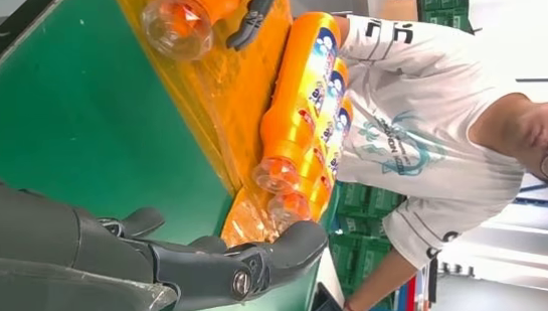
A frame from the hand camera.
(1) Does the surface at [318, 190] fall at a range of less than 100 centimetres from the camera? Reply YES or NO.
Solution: YES
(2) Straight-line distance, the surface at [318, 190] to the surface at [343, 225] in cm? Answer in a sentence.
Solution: They're about 237.6 centimetres apart.
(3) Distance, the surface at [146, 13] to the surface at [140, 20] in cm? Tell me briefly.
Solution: Roughly 1.2 centimetres in a straight line.
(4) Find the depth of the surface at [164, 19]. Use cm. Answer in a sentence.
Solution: That's 34.4 centimetres.
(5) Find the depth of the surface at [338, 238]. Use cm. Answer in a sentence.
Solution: That's 296.4 centimetres.
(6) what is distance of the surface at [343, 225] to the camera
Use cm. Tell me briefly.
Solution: Approximately 300.0 centimetres.
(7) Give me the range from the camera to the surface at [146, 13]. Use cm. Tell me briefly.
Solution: Approximately 35.1 centimetres.
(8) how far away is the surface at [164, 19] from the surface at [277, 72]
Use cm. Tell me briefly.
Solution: Looks like 31.9 centimetres.
